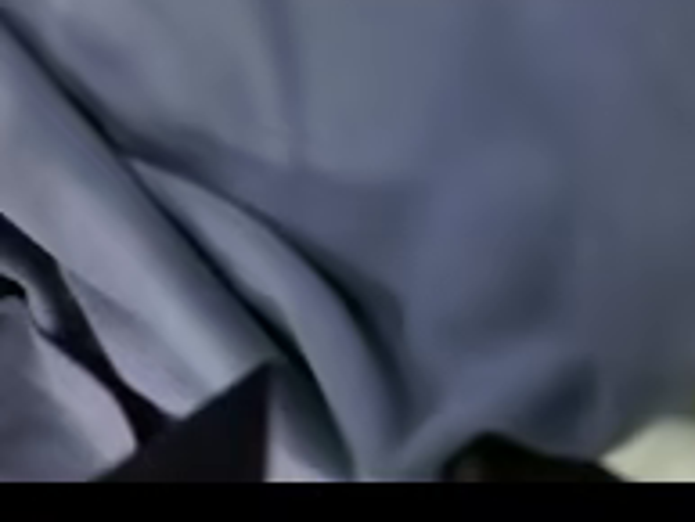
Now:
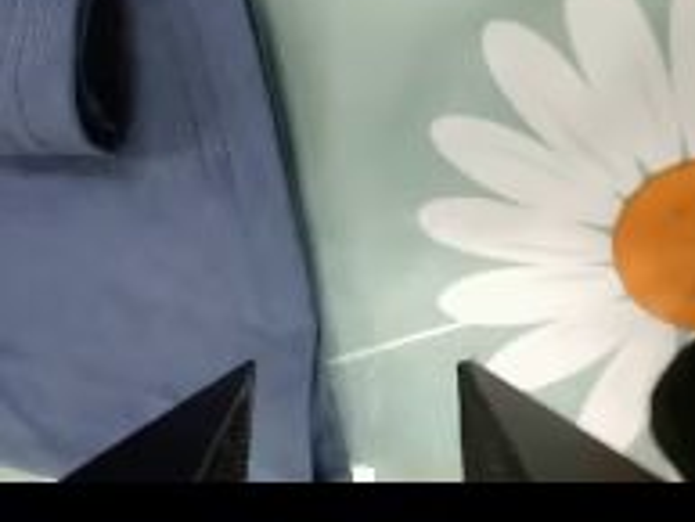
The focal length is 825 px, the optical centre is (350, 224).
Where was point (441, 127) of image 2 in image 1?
out of view
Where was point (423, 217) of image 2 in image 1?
out of view
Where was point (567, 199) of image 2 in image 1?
out of view
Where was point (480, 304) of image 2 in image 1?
out of view
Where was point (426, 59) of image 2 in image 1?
out of view
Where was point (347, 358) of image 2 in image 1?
out of view
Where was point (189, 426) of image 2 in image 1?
on the gripper
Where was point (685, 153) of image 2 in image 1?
out of view
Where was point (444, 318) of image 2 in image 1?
out of view
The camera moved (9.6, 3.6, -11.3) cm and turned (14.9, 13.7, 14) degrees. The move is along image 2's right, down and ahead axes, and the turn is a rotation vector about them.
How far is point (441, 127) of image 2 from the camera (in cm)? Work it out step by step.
Match in image 1: out of view, so can't triangulate
Depth ≈ 18.7 cm
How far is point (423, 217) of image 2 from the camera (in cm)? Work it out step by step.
Match in image 1: out of view, so can't triangulate
Depth ≈ 19.9 cm
